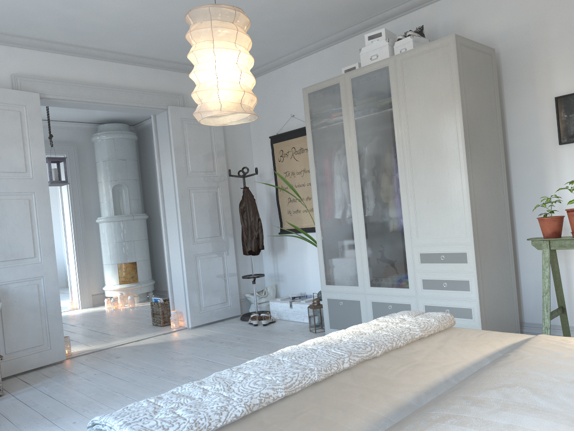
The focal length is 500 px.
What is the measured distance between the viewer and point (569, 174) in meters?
3.54

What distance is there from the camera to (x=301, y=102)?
5.38 metres

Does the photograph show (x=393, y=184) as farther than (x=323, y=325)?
Yes

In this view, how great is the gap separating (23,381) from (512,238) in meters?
3.95

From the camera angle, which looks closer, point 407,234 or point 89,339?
point 407,234

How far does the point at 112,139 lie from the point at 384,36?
4.88 meters

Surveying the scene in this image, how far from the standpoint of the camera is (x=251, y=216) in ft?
17.6

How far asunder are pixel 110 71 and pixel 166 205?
146 cm

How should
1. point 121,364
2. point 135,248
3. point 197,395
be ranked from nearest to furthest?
point 197,395, point 121,364, point 135,248

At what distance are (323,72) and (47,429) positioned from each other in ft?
13.0

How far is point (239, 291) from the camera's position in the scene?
5774 millimetres

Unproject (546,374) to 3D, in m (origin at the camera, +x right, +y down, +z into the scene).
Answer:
(0.64, 0.37, 1.23)

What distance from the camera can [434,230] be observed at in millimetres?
3523

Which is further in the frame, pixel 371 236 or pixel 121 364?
pixel 371 236

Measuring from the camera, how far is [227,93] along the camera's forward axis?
2390mm

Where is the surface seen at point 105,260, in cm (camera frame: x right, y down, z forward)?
(-273, 53, 747)

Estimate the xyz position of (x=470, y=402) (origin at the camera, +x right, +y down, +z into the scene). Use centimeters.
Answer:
(41, 40, 112)

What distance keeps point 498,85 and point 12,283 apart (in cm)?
418

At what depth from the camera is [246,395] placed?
4.39ft

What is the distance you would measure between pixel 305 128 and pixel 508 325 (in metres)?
2.83

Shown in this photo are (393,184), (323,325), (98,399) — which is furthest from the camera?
(393,184)

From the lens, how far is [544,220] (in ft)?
10.5

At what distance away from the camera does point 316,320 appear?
14.8 feet
